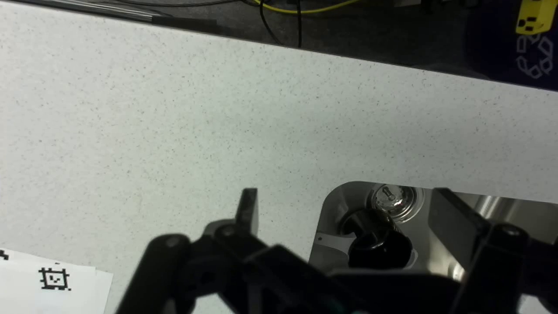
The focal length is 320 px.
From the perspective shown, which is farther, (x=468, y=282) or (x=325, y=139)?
(x=325, y=139)

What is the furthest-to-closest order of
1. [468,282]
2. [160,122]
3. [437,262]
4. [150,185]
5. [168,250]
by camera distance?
[437,262]
[150,185]
[160,122]
[168,250]
[468,282]

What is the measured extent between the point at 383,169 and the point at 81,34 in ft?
1.264

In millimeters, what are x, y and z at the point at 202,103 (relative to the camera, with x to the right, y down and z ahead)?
(-91, -63, 374)

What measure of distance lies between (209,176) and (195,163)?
2.5 centimetres

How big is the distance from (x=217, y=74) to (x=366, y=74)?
0.172m

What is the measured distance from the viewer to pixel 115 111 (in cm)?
37.2

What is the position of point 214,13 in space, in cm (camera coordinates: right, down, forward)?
(-23.1, -50.5, 112.0)

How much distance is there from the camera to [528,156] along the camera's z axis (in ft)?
1.406

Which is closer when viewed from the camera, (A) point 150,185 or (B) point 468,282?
(B) point 468,282

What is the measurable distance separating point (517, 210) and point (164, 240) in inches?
26.46

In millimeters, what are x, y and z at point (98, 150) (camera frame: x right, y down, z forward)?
(-221, -9, 389)

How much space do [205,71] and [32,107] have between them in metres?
0.203

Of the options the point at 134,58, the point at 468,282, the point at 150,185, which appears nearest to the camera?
the point at 468,282

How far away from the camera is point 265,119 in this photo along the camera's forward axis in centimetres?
38.6

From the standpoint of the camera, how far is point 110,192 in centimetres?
41.3

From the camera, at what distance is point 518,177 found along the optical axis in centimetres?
44.0

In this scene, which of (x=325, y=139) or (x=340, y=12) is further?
(x=340, y=12)

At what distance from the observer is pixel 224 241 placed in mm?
110

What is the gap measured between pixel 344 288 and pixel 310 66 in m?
0.317

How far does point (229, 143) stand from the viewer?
1.299 feet

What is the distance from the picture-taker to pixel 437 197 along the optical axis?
15.1 cm

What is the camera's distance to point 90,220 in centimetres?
42.7
